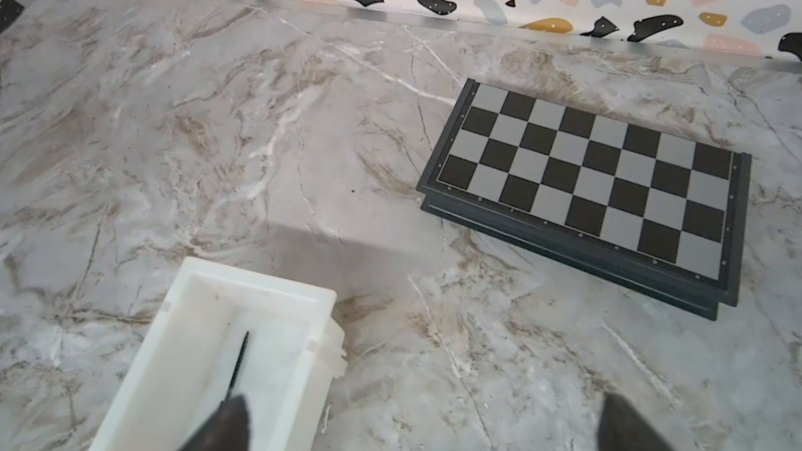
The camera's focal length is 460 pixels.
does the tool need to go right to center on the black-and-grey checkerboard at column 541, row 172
Yes
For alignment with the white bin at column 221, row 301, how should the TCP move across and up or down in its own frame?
Left by 16.7 cm and down by 17.4 cm
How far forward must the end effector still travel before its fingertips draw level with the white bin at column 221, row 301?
22.2 cm
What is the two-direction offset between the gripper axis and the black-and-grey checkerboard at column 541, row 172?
Right by 9.5 cm and down by 9.4 cm
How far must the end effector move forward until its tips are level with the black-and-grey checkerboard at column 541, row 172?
28.2 cm
